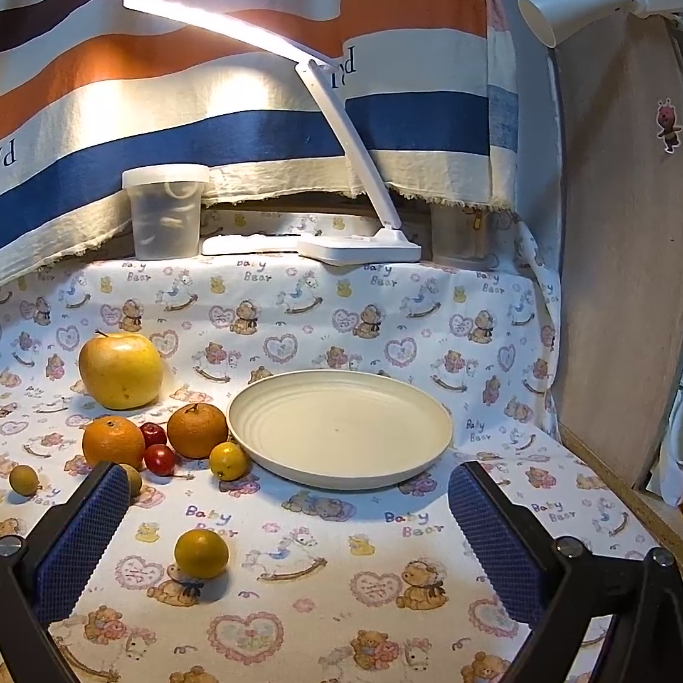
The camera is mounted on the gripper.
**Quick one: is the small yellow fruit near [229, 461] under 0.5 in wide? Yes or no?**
no

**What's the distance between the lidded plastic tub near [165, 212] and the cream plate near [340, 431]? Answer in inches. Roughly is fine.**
12 in

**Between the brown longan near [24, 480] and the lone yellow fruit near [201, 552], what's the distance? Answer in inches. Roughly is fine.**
6 in

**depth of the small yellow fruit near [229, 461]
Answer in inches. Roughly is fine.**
10 in

